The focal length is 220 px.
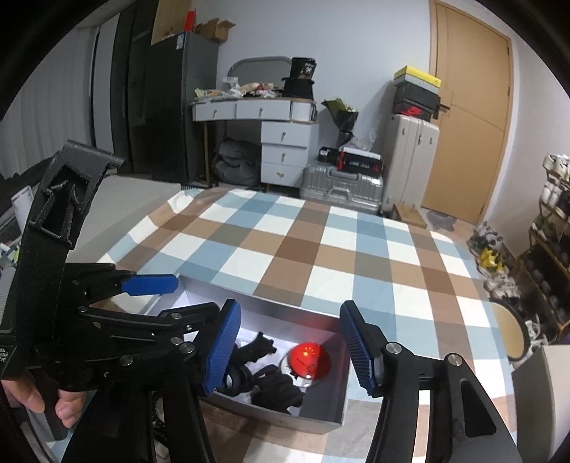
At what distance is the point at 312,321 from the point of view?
0.19 meters

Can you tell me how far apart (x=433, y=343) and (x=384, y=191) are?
49.89 inches

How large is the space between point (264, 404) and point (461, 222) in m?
2.24

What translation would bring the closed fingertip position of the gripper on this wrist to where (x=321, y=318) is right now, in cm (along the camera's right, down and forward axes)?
(2.5, 2.7, 5.9)

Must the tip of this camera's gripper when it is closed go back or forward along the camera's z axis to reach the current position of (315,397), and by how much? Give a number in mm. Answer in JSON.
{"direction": "forward", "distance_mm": 40}

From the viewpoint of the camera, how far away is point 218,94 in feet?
4.39

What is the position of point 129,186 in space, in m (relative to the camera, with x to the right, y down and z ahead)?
(-0.444, -0.169, 0.464)

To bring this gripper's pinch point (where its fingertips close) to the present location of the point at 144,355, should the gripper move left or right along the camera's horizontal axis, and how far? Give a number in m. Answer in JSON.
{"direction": "left", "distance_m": 0.058}

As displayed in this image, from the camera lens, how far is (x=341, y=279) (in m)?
0.32

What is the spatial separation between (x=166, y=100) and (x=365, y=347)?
2060 mm

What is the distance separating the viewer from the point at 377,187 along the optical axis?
1.12 meters

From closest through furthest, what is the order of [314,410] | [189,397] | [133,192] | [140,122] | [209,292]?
[189,397]
[314,410]
[209,292]
[133,192]
[140,122]

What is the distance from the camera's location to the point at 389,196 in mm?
1302

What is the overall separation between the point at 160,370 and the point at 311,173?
124.4 centimetres

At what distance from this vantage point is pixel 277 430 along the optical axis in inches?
5.72

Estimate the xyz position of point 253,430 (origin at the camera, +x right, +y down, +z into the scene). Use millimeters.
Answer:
(-34, 162, 142)

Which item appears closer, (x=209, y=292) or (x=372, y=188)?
(x=209, y=292)

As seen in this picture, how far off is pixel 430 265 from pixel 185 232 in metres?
0.47

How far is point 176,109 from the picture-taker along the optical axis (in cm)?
133.4

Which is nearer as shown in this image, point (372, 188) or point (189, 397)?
point (189, 397)

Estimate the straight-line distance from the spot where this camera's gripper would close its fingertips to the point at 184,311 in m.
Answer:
0.07

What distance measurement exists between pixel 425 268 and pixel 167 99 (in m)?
2.02

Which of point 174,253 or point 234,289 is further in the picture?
point 174,253

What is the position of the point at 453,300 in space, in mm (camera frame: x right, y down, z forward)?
(266, 87, 282)

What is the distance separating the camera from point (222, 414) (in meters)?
0.15

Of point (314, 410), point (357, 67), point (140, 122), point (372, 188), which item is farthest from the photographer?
point (140, 122)

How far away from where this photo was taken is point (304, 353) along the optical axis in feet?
0.66
